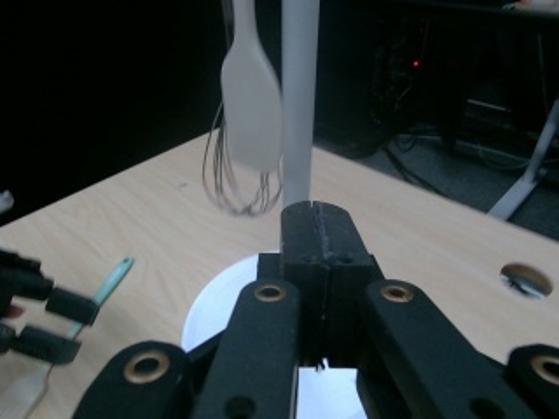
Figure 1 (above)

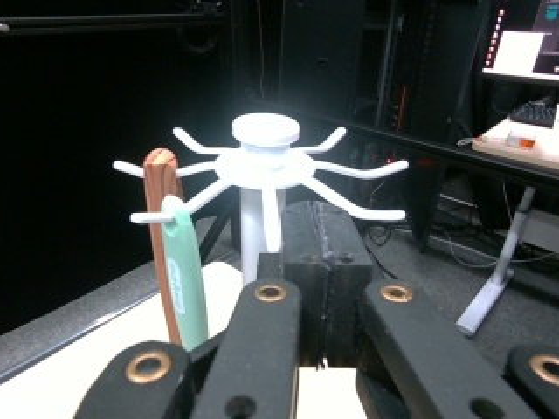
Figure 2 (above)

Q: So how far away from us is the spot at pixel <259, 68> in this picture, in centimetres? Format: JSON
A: {"value_cm": 149.4}
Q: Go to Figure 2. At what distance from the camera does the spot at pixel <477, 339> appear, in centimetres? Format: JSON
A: {"value_cm": 139.1}
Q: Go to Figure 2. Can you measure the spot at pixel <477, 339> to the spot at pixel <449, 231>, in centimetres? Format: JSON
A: {"value_cm": 75.6}
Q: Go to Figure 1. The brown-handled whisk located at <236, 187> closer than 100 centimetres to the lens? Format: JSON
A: {"value": true}
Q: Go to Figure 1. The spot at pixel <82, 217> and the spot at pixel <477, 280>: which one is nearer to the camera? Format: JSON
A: {"value": "spot at pixel <477, 280>"}
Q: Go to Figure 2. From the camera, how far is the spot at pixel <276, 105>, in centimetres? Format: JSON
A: {"value_cm": 137.2}
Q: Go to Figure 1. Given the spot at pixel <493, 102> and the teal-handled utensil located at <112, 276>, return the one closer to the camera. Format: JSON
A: {"value": "teal-handled utensil located at <112, 276>"}
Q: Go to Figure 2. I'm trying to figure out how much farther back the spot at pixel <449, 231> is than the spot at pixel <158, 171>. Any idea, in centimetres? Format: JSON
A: {"value_cm": 188.8}
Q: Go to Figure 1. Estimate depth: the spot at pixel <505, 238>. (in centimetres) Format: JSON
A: {"value_cm": 45.6}
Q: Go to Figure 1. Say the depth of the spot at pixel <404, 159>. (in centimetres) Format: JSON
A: {"value_cm": 181.1}
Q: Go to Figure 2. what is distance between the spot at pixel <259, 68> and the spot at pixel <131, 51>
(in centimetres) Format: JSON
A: {"value_cm": 49.6}
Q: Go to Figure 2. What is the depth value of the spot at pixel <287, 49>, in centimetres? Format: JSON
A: {"value_cm": 154.8}
